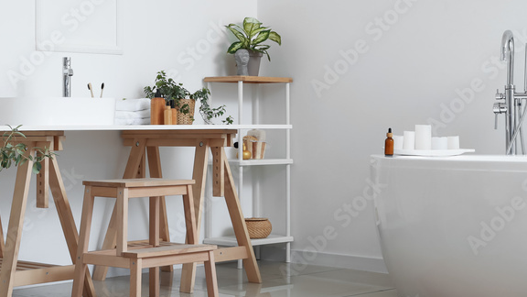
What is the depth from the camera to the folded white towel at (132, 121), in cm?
419.1
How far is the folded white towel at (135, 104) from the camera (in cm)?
424.2
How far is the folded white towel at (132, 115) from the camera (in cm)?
421.5
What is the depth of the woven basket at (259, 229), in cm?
471.9
